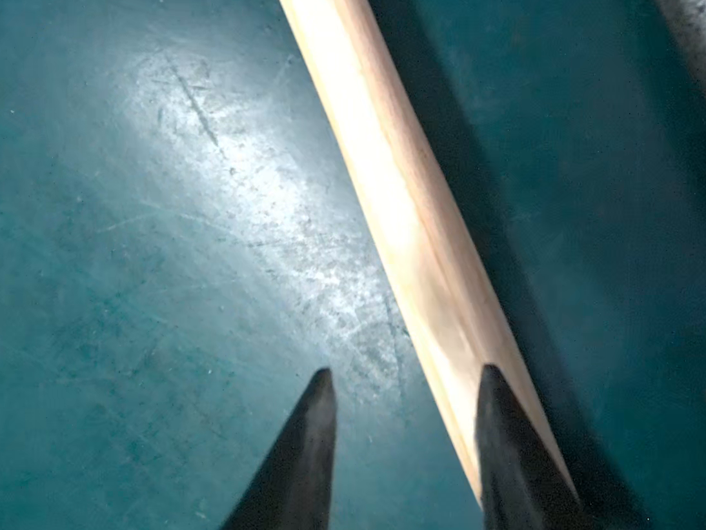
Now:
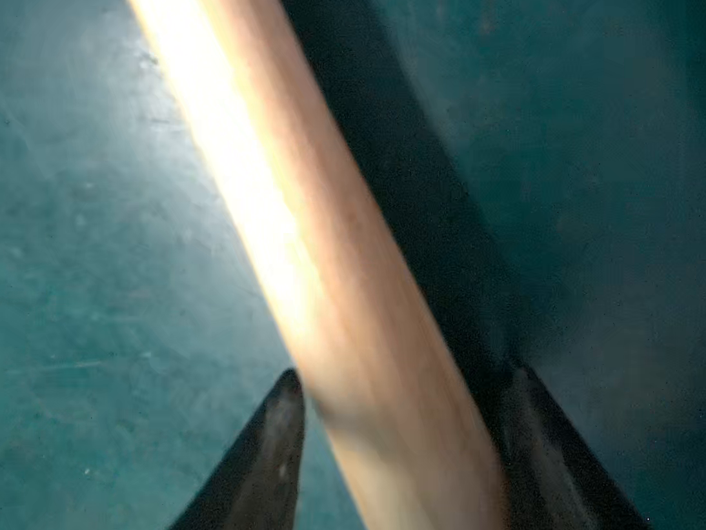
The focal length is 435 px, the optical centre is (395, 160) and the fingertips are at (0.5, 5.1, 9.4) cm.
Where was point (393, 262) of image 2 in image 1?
[444, 184]
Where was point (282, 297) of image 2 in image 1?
[377, 207]
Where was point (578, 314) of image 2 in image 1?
[566, 238]
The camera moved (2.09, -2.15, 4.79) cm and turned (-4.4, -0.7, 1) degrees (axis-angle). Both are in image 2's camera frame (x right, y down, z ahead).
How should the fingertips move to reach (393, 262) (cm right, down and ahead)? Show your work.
In image 1: (444, 184)
Lens distortion: small
With the camera's turn undone = (444, 184) rotated by (4.4, 0.7, -1) degrees = (449, 150)
Disparity in y = 150 - 262 = -112 px
Pixels from centre = 150 - 160 = -10 px
Depth = (focal length · move down - pixels from centre · move ahead) / disparity = (435 · (-2.15) - (-10) · 4.79) / (-112) = (-935.25 - (-47.9)) / (-112) = -887.35 / (-112) = 7.9 cm
Right of the camera ≈ 0.0 cm
Down from the camera ≈ 1.7 cm
Offset = (right, down, depth) - fingertips = (0.0, 1.7, 7.9) - (0.5, 5.1, 9.4) = (-0.5, -3.4, -1.5) cm
Between the fingers? no
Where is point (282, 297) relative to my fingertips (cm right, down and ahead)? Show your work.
In image 1: (377, 207)
Lens distortion: small
With the camera's turn undone = (377, 207) rotated by (4.4, 0.7, -1) degrees = (383, 174)
Disparity in y = 174 - 297 = -123 px
Pixels from centre = 174 - 160 = 14 px
Depth = (focal length · move down - pixels from centre · move ahead) / disparity = (435 · (-2.15) - 14 · 4.79) / (-123) = (-935.25 - 67.06) / (-123) = -1002.31 / (-123) = 8.1 cm
Right of the camera ≈ -2.1 cm
Down from the camera ≈ 2.4 cm
Offset = (right, down, depth) - fingertips = (-2.1, 2.4, 8.1) - (0.5, 5.1, 9.4) = (-2.6, -2.7, -1.3) cm
Between the fingers? no
